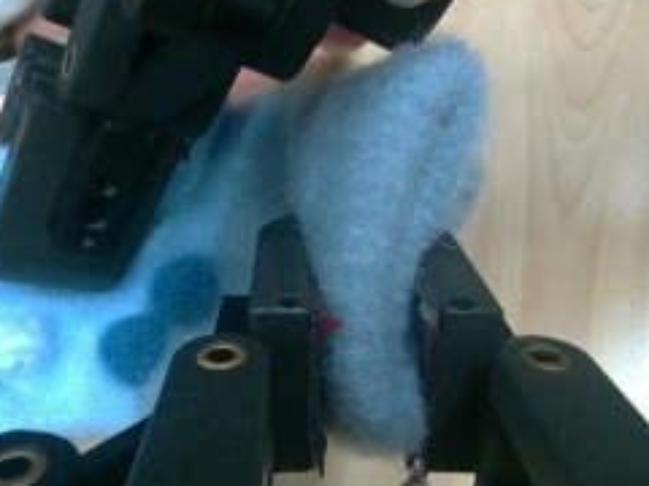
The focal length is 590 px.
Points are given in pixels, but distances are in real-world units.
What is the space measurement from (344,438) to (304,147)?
0.05 meters

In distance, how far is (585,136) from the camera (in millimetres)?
216

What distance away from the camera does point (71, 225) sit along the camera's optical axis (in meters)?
0.10

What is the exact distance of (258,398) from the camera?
64mm

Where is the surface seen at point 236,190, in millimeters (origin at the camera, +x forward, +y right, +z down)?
(107, -16, -10)

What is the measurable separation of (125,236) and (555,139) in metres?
0.17

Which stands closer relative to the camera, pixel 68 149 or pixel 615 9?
pixel 68 149

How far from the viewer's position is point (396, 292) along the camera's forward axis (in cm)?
8.6

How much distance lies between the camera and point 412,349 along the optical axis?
86mm

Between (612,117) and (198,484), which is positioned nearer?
(198,484)

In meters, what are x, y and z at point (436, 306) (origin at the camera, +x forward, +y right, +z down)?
(0.079, 0.015, 0.008)

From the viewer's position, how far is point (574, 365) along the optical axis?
0.236ft

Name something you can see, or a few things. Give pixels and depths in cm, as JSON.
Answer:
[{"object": "blue fleece glove", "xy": [371, 193], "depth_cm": 8.7}]

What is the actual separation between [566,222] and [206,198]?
14.2 cm

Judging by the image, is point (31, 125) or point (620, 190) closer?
point (31, 125)

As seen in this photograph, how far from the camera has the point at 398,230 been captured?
0.287 ft

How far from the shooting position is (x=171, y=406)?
0.203 ft

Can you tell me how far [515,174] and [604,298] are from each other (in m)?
0.05
